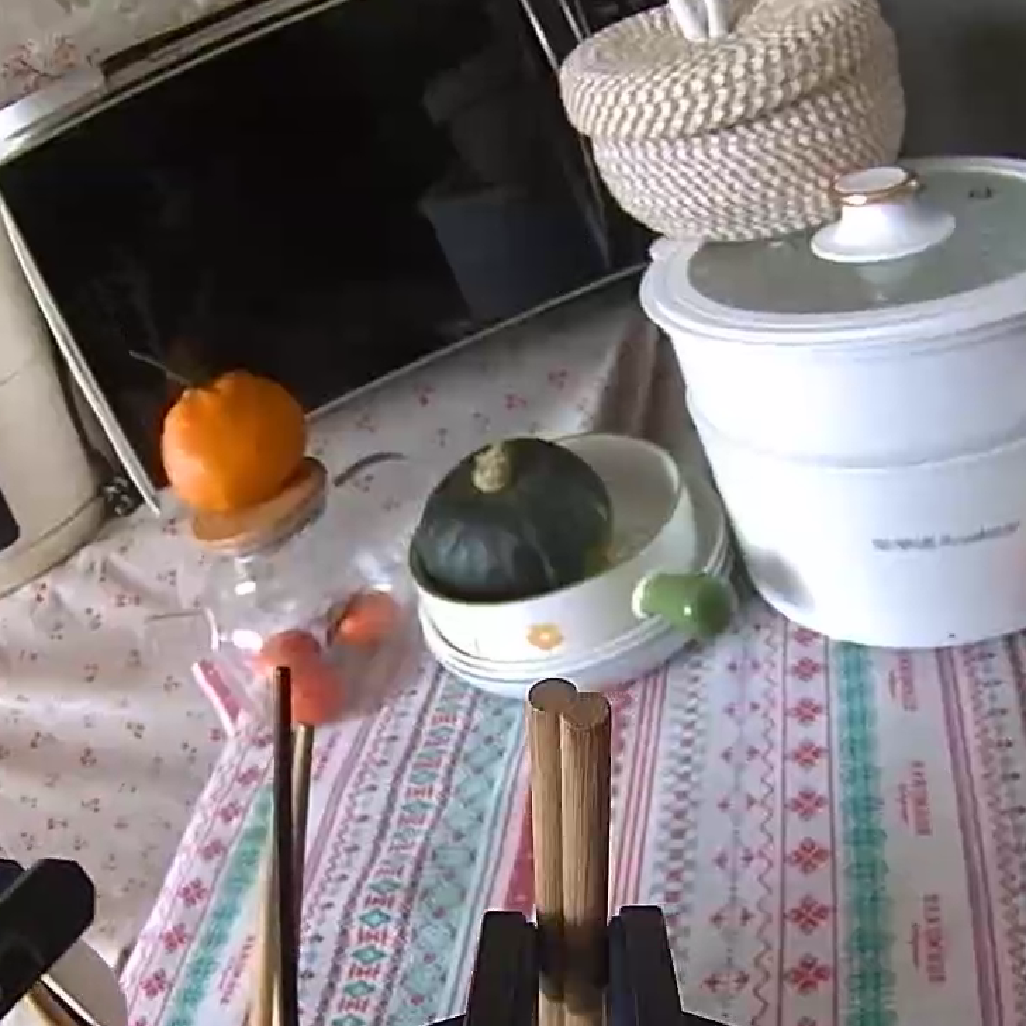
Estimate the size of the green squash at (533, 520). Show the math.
Physical size: about 9.8 cm
Endpoints: (421, 520), (611, 520)
Apparent size = 611 - 421 = 190 px
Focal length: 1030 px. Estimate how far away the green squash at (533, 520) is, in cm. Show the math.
Distance = focal length * physical size / apparent size = 1030 * 9.8 / 190 = 53.1 cm
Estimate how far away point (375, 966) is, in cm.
44.1
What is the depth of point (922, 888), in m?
0.39
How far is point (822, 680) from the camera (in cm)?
49.4
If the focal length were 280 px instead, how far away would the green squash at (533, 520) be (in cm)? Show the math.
Distance = focal length * physical size / apparent size = 280 * 9.8 / 190 = 14.4 cm
